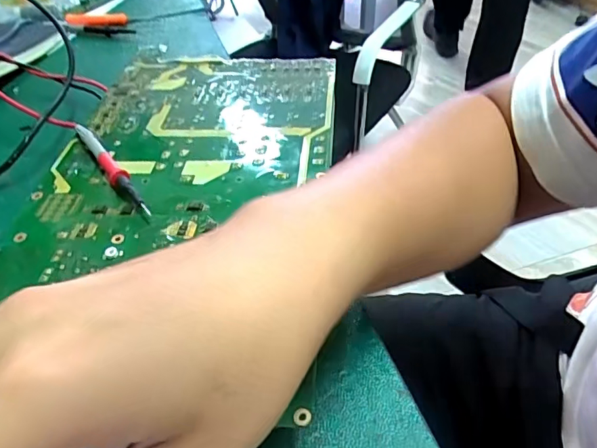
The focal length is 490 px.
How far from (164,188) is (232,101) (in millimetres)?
118

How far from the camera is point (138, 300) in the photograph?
13.4cm

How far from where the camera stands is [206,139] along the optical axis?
1.190 feet

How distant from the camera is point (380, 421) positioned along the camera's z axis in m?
0.240

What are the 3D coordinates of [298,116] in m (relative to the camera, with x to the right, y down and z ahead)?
(0.000, -0.084, 0.384)

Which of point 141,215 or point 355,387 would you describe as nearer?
point 355,387

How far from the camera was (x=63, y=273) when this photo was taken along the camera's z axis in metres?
0.275

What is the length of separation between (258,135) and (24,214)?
164mm

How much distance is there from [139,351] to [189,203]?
19.0 cm

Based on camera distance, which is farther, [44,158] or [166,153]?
[44,158]

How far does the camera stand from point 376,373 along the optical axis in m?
0.259

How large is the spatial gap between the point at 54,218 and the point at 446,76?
7.254 feet

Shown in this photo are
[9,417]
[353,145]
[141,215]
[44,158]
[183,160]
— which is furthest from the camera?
[353,145]

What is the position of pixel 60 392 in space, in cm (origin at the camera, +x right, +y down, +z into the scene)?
(-5.5, 3.9, 11.3)

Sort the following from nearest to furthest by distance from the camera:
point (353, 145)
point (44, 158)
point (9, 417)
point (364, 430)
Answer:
point (9, 417), point (364, 430), point (44, 158), point (353, 145)

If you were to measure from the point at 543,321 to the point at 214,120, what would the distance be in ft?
1.133

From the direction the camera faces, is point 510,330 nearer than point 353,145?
Yes

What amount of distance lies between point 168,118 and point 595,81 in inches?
11.41

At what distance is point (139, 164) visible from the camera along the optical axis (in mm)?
344

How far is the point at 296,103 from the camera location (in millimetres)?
397

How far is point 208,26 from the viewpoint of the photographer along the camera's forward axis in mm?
612

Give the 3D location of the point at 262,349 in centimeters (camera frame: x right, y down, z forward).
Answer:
(-1.0, 3.5, 13.8)

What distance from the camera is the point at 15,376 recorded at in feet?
0.368
